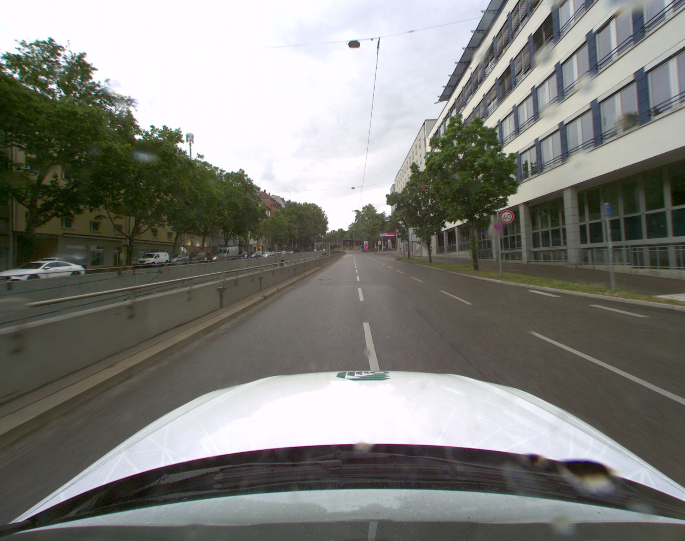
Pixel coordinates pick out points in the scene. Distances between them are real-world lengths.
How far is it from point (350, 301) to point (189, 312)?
4.39 meters

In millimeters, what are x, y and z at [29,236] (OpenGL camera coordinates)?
(-27874, 3063, -29871)

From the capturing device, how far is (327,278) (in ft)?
58.1

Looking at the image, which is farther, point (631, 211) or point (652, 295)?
point (631, 211)

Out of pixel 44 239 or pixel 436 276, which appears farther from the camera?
pixel 44 239

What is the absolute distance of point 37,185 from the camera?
96.0ft

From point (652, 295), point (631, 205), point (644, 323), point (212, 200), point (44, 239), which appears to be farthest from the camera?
point (212, 200)

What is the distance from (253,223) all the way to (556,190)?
59.7 metres

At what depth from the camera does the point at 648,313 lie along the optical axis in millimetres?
6960

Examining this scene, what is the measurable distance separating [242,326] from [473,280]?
11.5 m

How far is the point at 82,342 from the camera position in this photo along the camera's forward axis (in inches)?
164

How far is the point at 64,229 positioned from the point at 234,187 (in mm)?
28397

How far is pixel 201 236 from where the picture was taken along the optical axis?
61899 mm

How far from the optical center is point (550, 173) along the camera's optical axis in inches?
743

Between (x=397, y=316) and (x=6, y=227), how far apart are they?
143 feet

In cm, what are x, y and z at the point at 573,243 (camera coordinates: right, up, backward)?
(1315, 153, -1738)

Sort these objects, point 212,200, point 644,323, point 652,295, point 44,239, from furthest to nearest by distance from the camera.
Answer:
point 212,200 > point 44,239 > point 652,295 > point 644,323

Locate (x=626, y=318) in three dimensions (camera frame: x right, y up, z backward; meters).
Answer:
(5.92, -1.00, -6.42)

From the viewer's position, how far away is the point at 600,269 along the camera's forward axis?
1565 centimetres

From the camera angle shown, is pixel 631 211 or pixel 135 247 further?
pixel 135 247

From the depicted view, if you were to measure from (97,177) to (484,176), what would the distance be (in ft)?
108

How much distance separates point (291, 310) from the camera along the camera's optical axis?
8.40m

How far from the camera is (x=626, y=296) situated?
8.53 meters
